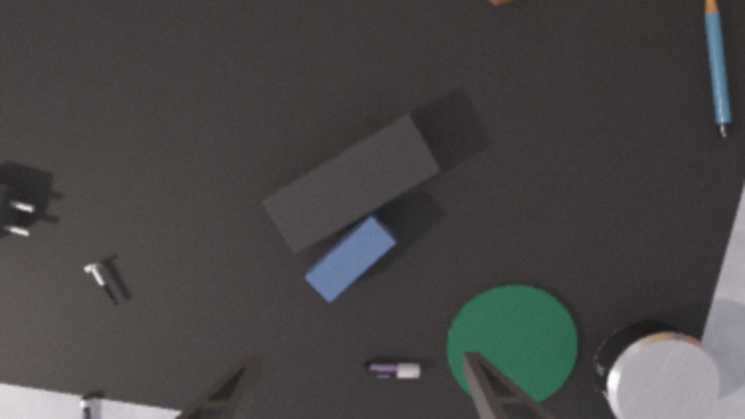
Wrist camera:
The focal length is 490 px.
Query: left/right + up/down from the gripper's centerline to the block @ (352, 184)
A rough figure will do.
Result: left by 7 mm / up by 7 mm
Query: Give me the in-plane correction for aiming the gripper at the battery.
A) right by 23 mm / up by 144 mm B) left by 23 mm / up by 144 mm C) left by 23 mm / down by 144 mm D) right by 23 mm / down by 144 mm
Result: D) right by 23 mm / down by 144 mm
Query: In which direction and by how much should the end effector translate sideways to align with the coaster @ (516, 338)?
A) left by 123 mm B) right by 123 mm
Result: B) right by 123 mm
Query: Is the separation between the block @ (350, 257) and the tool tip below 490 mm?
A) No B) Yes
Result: B) Yes
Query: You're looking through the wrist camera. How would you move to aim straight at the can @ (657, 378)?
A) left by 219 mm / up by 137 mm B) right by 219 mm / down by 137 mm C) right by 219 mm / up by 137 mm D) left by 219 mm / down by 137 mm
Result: B) right by 219 mm / down by 137 mm
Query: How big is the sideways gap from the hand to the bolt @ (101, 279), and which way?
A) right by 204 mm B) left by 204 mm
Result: B) left by 204 mm
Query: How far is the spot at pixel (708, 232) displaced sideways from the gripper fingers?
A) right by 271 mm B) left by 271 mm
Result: A) right by 271 mm
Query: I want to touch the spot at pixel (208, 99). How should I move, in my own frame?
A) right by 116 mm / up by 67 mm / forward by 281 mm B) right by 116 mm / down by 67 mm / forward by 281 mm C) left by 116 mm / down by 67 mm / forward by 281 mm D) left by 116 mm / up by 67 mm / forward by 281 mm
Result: D) left by 116 mm / up by 67 mm / forward by 281 mm
